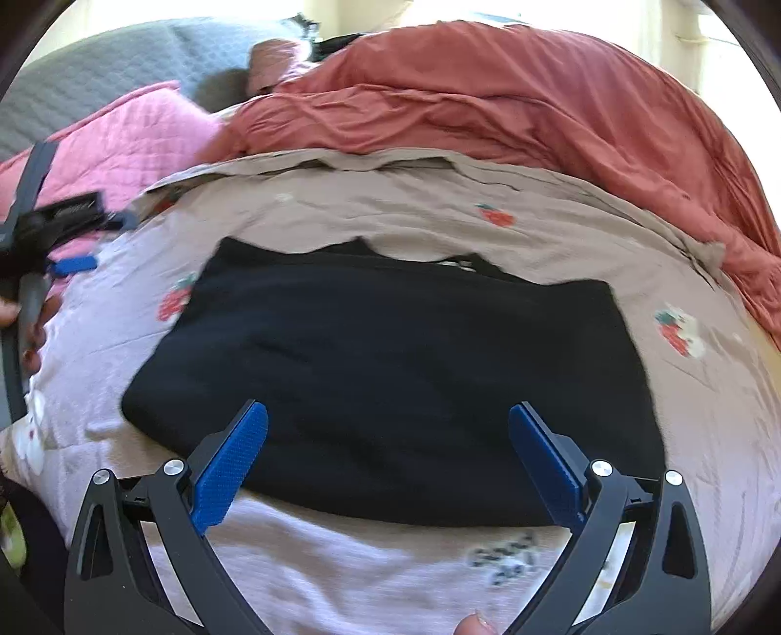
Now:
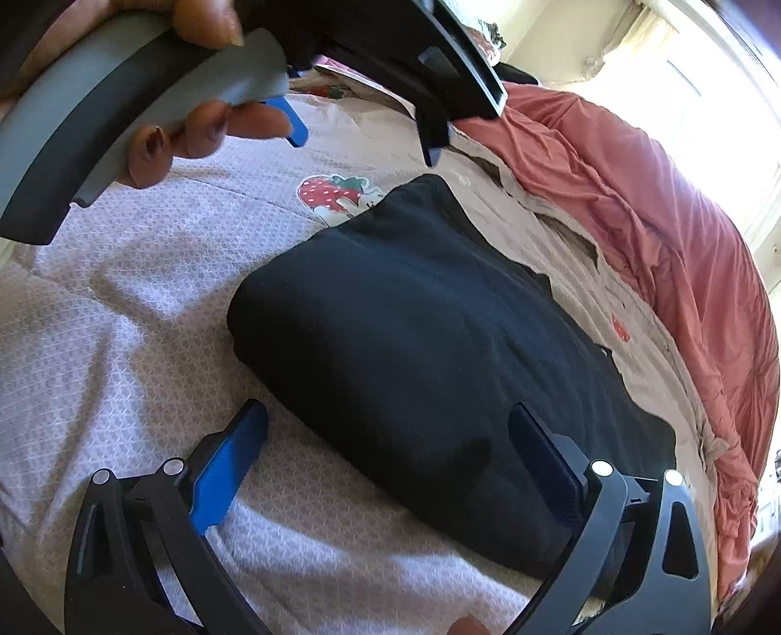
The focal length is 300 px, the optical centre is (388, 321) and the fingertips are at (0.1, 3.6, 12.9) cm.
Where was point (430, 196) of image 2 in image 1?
[224, 259]
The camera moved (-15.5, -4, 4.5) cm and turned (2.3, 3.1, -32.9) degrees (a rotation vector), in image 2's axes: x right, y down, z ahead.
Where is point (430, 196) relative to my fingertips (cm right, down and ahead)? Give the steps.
In image 1: (224, 259)
Lens distortion: too large to triangulate
Estimated depth ≈ 21.7 cm
Right of the camera ≈ 3.3 cm
Down from the camera ≈ -9.7 cm
From the fingertips = (right, down, depth) − fingertips = (3.3, -9.7, 21.7) − (0.1, 3.6, 12.9) = (3.2, -13.3, 8.8) cm
Would closing now pinch that exact spot? no
